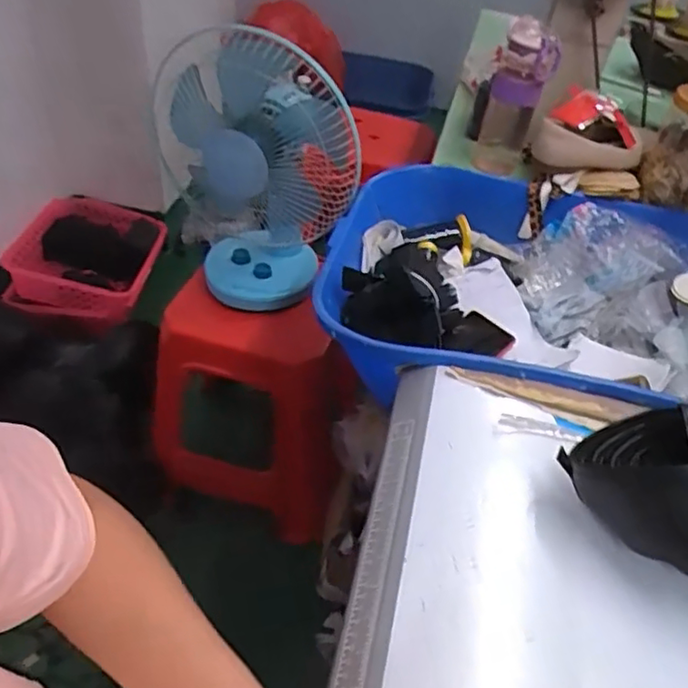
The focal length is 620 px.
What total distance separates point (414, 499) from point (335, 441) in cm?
64.0

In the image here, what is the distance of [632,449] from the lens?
0.55m

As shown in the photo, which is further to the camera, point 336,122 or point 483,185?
point 483,185

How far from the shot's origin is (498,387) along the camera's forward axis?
2.156 ft

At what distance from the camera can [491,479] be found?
569 millimetres

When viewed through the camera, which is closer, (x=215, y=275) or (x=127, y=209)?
(x=215, y=275)

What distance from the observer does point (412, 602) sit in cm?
47.9

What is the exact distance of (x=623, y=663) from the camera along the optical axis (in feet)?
1.55

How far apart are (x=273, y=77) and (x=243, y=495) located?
2.575 feet

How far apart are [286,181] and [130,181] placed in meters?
0.98

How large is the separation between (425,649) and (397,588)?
0.158 feet

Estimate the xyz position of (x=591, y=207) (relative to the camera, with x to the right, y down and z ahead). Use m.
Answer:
(0.399, -0.219, 1.003)

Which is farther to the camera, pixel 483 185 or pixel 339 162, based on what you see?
pixel 483 185

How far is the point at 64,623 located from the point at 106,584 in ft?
0.12

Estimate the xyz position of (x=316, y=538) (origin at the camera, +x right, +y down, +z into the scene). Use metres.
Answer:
(-0.056, 0.393, 1.261)

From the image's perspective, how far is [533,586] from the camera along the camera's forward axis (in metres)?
0.51

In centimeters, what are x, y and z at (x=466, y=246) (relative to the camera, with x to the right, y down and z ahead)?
(20.3, -16.2, 103.3)

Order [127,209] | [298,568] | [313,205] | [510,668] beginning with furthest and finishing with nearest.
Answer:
[127,209]
[298,568]
[313,205]
[510,668]

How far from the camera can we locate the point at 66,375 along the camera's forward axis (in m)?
1.32

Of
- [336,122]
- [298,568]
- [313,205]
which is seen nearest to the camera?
[336,122]

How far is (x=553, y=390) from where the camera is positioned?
66.0cm

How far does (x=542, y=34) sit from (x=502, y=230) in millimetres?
309

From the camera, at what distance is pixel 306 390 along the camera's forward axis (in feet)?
3.70
